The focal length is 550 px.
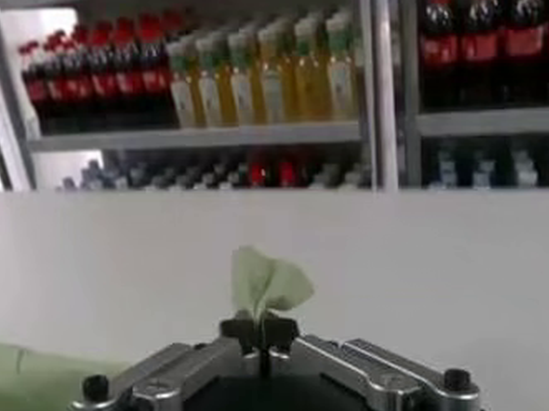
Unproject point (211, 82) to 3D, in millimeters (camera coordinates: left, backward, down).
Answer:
(139, -1200, -270)

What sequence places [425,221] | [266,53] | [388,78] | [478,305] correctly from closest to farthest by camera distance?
[478,305]
[425,221]
[388,78]
[266,53]

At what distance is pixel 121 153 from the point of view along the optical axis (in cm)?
158.5

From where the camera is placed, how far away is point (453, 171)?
121.1 centimetres

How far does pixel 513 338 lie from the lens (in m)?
0.364

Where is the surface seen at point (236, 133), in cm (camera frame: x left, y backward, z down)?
(8.5, -119.5, -15.7)

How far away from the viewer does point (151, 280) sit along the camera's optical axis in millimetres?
498

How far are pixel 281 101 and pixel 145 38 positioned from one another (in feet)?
1.136

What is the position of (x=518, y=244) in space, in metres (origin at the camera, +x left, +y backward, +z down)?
(-0.201, -0.465, 0.032)

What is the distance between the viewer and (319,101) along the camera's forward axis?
1.148 m

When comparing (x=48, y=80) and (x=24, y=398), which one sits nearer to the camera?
(x=24, y=398)

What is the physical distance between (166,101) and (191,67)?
0.107m

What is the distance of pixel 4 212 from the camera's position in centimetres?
71.2

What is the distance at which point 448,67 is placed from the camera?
103.8 cm

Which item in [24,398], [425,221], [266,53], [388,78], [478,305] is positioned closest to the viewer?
[24,398]

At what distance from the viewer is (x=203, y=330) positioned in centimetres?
41.9

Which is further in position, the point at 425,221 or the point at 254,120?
the point at 254,120

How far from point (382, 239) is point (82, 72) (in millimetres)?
1033

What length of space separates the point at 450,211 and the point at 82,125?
1080mm

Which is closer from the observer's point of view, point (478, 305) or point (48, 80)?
point (478, 305)

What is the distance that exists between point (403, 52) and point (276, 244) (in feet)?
2.040

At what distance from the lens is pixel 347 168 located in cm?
131.4

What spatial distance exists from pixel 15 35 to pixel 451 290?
2.142 meters
